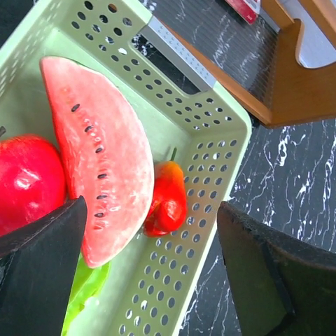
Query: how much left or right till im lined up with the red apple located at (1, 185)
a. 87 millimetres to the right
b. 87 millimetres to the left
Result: b
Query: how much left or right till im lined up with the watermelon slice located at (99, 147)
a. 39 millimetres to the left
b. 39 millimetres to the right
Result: a
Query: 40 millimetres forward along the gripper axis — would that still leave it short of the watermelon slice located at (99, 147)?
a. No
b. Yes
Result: b
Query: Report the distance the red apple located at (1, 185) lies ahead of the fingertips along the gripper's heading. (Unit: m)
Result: 0.014 metres
